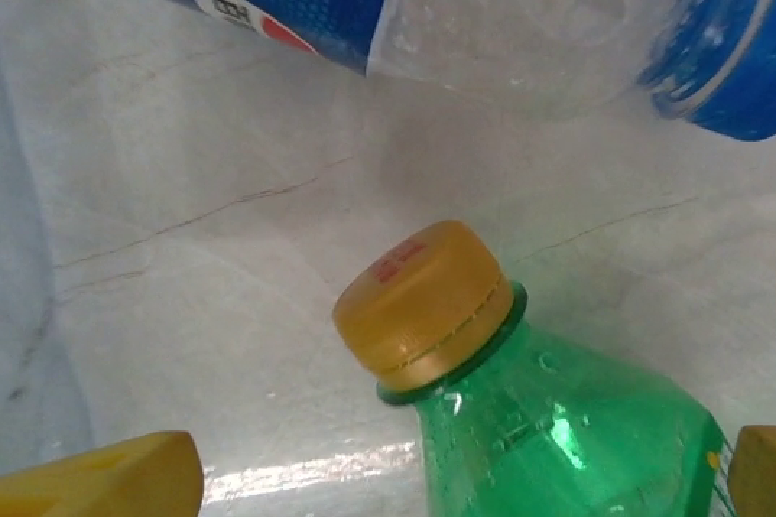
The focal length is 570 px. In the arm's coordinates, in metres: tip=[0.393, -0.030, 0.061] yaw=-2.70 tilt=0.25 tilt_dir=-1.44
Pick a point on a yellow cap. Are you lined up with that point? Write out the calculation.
Yellow cap: pixel (425, 303)
Going straight down, the gripper lands at: (463, 452)
Gap right in the picture ≈ -0.006 m
Gap up in the picture ≈ 0.026 m
Picture right, in the arm's axes = (cos(yaw), sin(yaw)) = (cos(-2.70), sin(-2.70)) = (-0.904, -0.427)
Picture up, in the arm's axes = (-sin(yaw), cos(yaw)) = (0.427, -0.904)
Move = gap right × picture right + gap up × picture up = -0.006 × (-0.904, -0.427) + 0.026 × (0.427, -0.904) = (0.017, -0.021) m
New position = tip + move = (0.393, -0.030) + (0.017, -0.021) = (0.410, -0.051) m
Length of the move = √(0.017² + (-0.021)²) = 0.027 m
Lined up (within 0.02 m)? 0.027 ≥ 0.02, so no
